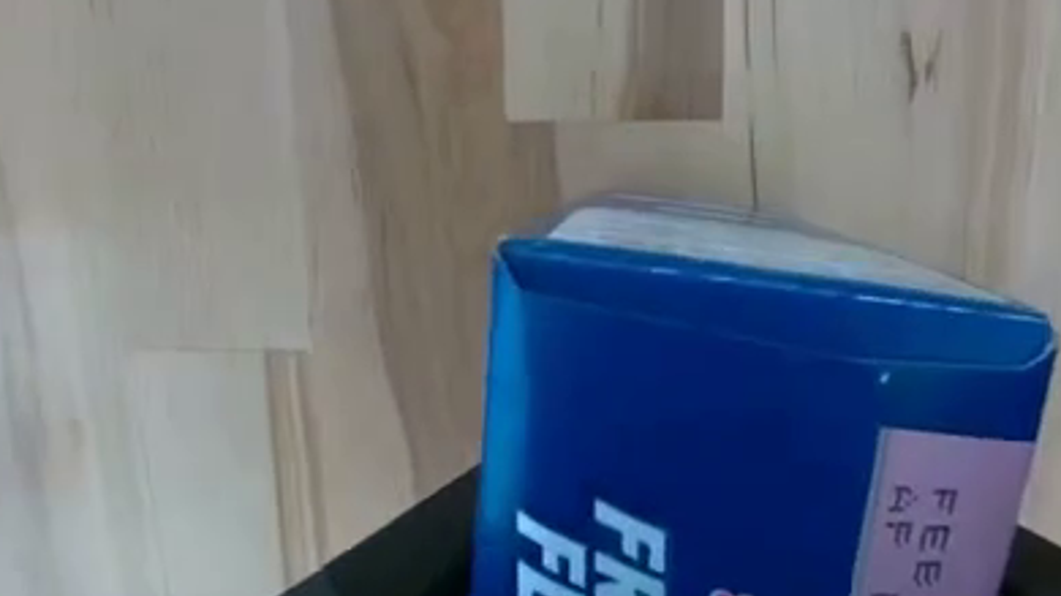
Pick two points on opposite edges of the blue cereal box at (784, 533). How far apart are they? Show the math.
True size ≈ 4.0 cm
Endpoints: (477, 512), (1009, 549)
Size in pixels = √((1009 - 477)² + (549 - 512)²) = 533 px
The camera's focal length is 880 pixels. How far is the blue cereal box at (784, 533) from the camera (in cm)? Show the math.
Distance from the camera = focal length · true size / size in pixels = 880 · 4.0 / 533 = 6.6 cm
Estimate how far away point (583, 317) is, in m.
0.063
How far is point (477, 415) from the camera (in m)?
0.194
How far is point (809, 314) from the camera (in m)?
0.062
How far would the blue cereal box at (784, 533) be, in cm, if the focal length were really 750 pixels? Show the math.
Distance from the camera = focal length · true size / size in pixels = 750 · 4.0 / 533 = 5.6 cm
